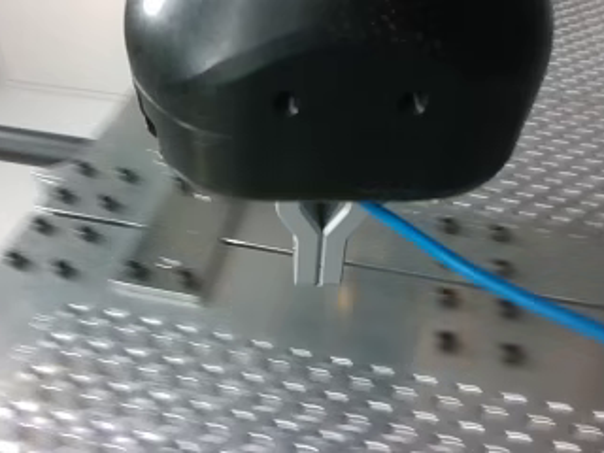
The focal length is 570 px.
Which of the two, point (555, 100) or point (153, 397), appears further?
point (555, 100)

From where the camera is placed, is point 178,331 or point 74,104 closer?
point 178,331

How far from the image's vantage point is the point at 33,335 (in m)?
0.290

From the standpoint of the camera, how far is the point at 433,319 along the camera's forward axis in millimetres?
303

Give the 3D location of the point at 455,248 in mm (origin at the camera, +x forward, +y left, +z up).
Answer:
(345, -91, -13)

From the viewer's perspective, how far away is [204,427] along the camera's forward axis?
25.3 centimetres

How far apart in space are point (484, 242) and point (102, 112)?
1564mm

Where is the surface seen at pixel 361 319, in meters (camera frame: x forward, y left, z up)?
(0.302, -0.031, -0.049)

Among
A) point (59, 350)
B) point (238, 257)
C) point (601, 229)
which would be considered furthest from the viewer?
point (601, 229)

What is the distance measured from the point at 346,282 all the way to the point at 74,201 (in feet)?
0.599

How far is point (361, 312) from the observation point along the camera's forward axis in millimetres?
305

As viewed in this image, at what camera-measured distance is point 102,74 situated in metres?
1.696

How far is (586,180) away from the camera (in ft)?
1.313

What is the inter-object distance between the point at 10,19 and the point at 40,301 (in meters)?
1.646

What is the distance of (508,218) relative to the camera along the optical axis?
1.207ft

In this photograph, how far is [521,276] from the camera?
32.9 cm

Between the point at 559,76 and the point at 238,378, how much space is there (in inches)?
15.77

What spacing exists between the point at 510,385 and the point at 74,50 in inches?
66.59

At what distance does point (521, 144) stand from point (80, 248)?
31.5 centimetres

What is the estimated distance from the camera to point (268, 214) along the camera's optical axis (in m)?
0.362

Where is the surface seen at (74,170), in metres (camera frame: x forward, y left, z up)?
(0.387, 0.155, 0.038)

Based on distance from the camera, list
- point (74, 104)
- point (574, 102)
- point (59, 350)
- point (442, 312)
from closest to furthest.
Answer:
point (59, 350), point (442, 312), point (574, 102), point (74, 104)

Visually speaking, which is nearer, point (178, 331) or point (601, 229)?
point (178, 331)
